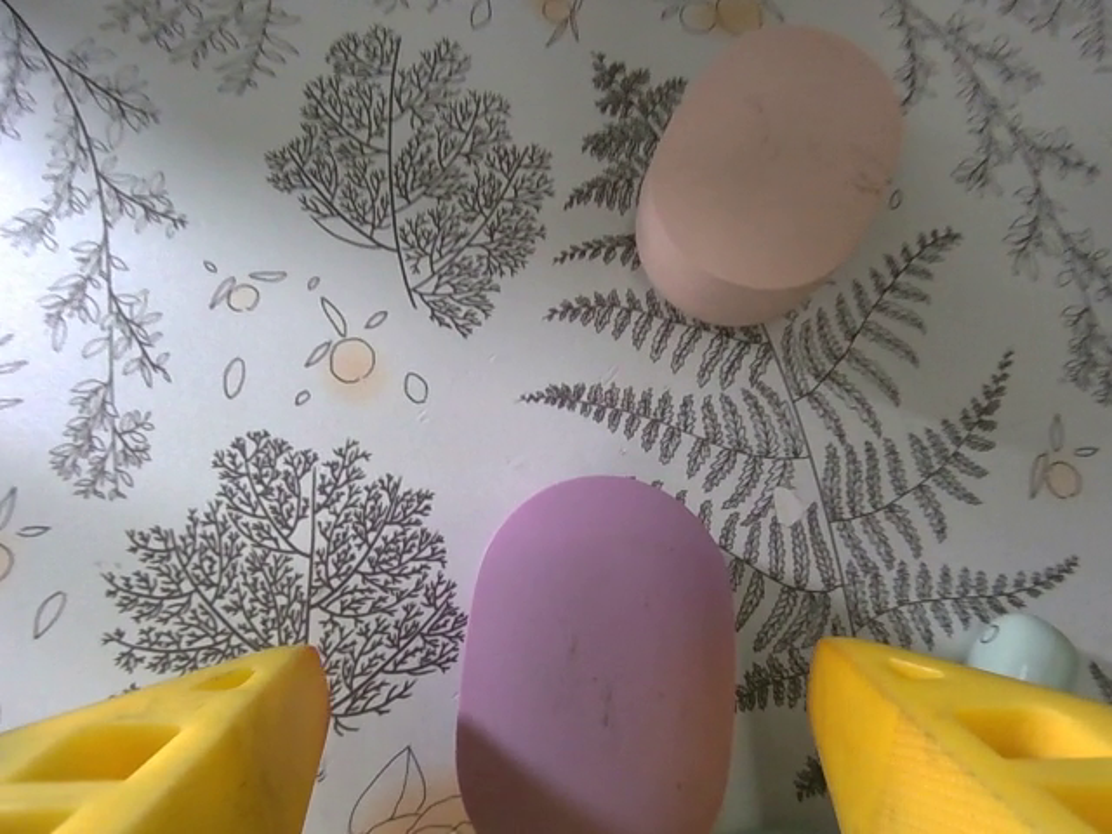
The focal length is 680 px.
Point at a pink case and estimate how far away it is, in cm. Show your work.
Location: (770, 171)
Edges: (684, 312), (848, 42)
Apparent size = √((848 − 684)² + (312 − 42)²) = 316 px
Real size ≈ 6.0 cm
Depth = focal length × real size / apparent size = 680 × 6.0 / 316 = 12.9 cm
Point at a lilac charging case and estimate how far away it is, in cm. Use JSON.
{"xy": [600, 661], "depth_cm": 9.9}
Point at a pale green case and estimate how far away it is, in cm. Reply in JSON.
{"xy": [1025, 652], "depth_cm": 11.5}
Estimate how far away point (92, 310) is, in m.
0.13
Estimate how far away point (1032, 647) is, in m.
0.12
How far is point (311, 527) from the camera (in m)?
0.12
